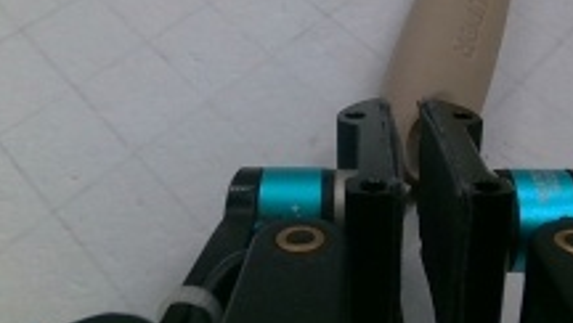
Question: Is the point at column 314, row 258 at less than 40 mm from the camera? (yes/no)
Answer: No

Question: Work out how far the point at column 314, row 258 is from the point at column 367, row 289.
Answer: About 15 mm

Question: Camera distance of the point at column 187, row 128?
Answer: About 132 mm

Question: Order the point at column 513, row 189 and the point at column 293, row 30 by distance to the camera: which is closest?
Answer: The point at column 513, row 189

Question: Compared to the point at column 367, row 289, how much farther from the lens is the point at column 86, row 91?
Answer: About 60 mm

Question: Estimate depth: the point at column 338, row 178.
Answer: About 82 mm

